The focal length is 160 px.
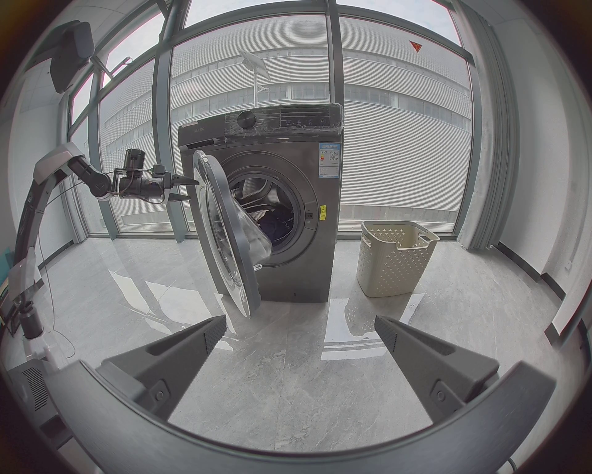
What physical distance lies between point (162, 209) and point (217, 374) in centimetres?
170.8

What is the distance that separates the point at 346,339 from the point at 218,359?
1.741 ft

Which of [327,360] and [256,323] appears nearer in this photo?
[327,360]

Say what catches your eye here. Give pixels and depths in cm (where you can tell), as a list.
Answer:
- white wall (541, 185)
- machine (277, 204): 59.3 cm

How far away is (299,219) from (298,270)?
0.228 metres

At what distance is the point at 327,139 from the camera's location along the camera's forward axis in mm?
440

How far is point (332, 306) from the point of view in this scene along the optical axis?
2.475ft

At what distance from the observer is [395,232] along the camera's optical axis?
0.859 meters

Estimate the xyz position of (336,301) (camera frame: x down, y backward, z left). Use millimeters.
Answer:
(335, -781, -205)

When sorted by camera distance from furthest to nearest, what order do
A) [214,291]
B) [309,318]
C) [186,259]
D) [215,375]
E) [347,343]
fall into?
[186,259], [214,291], [309,318], [347,343], [215,375]

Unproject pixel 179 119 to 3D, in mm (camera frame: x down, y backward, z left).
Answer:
(-1037, -1016, 1040)

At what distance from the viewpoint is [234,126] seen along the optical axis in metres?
0.431

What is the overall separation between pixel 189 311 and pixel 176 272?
431mm

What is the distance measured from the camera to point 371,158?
42.80 inches

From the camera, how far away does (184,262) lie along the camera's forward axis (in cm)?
109.2

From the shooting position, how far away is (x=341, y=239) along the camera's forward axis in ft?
4.536

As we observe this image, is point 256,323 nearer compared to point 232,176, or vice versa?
point 232,176

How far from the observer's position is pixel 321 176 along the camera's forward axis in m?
0.495
